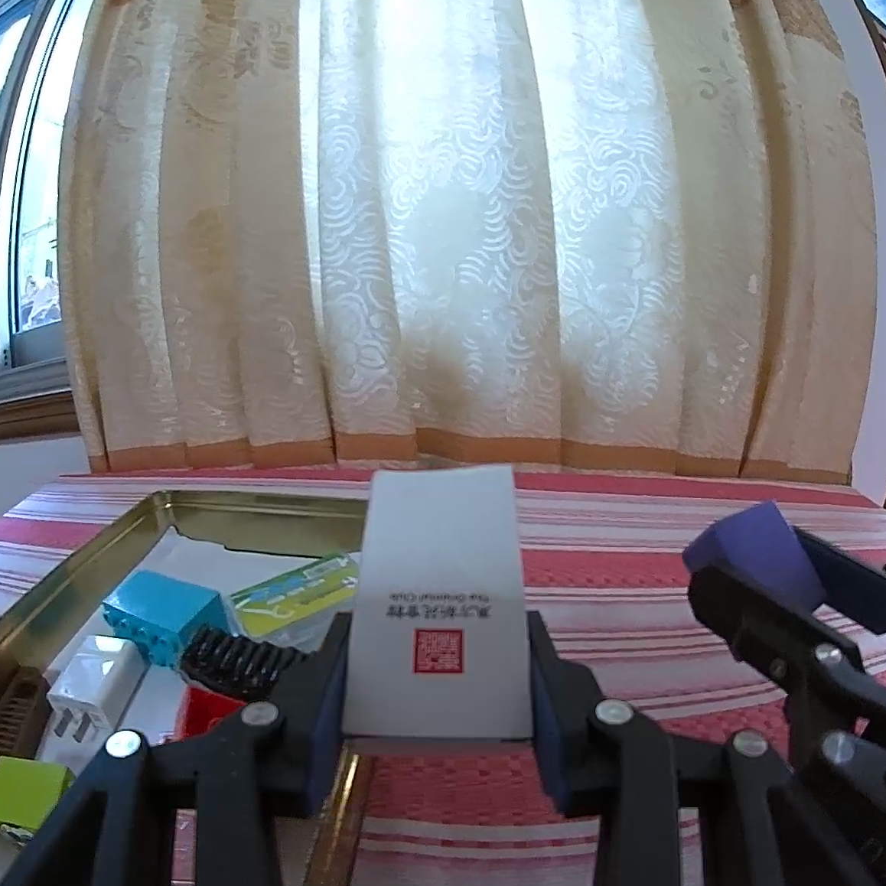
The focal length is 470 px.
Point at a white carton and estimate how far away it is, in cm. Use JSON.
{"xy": [443, 597], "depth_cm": 10.7}
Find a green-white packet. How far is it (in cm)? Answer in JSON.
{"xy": [290, 593], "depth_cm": 23.4}
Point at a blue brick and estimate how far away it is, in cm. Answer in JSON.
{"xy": [164, 616], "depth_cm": 20.0}
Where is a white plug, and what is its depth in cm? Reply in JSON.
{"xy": [87, 692], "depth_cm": 15.7}
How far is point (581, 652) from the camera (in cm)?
24.6
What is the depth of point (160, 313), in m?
0.400
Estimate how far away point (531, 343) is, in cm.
43.6
